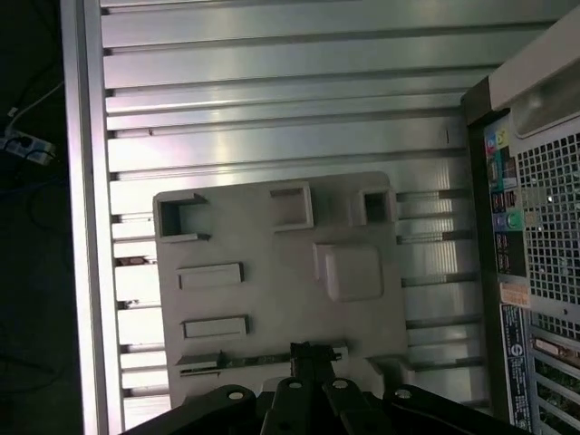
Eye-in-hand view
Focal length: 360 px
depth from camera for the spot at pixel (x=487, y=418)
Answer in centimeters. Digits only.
10.1
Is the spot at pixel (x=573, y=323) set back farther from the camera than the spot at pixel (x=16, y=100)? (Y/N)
N.
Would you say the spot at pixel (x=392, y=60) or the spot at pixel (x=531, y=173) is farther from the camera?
spot at pixel (x=392, y=60)
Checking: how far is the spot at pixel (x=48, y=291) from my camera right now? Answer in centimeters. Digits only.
112.1
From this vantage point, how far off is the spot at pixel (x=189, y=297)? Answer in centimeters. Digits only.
31.9
